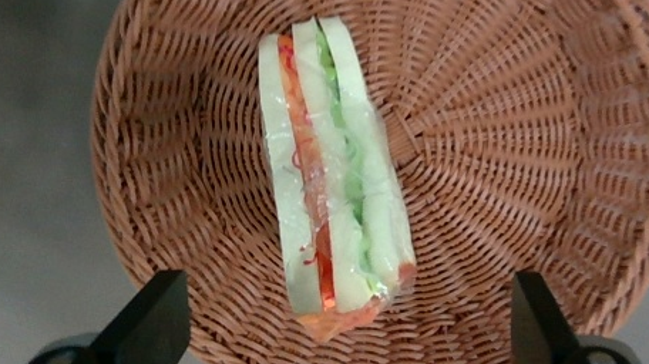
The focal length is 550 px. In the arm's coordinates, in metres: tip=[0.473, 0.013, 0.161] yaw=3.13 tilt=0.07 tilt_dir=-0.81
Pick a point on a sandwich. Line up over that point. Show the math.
Sandwich: at (333, 181)
Spot straight below the gripper: (371, 219)
Gap right in the image ≈ -0.016 m
Gap up in the image ≈ 0.013 m
Image right, in the arm's axes = (cos(yaw), sin(yaw)) = (cos(3.13), sin(3.13)) = (-1.000, 0.012)
Image up, in the arm's axes = (-sin(yaw), cos(yaw)) = (-0.012, -1.000)
Move = gap right × image right + gap up × image up = -0.016 × (-1.000, 0.012) + 0.013 × (-0.012, -1.000) = (0.016, -0.013) m
New position = tip + move = (0.473, 0.013) + (0.016, -0.013) = (0.489, 0.000) m
Length of the move = √(0.016² + (-0.013)²) = 0.021 m
Lined up already (within 0.02 m)? 0.021 ≥ 0.02, so no
